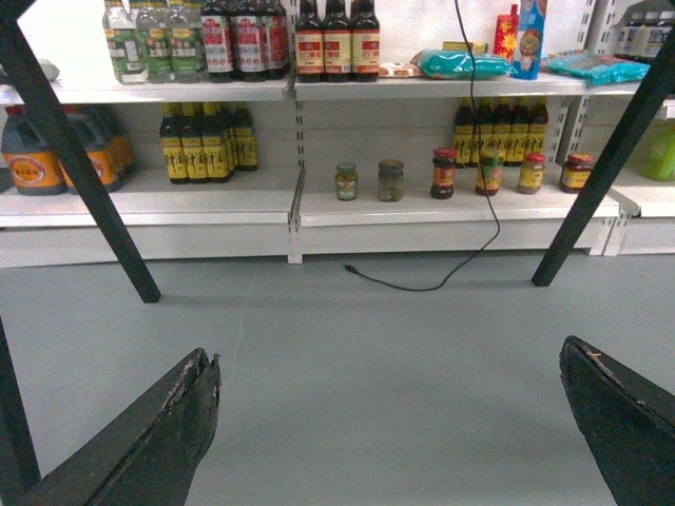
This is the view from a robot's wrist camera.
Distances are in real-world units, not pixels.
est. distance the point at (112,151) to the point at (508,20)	1.222 m
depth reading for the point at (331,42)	1.016 m
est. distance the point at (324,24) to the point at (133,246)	0.686 m
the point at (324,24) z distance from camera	1.013 m
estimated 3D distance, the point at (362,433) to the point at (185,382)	0.739 m
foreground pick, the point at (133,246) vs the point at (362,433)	The point at (362,433)
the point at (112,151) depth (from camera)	1.245 m
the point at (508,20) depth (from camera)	1.232 m
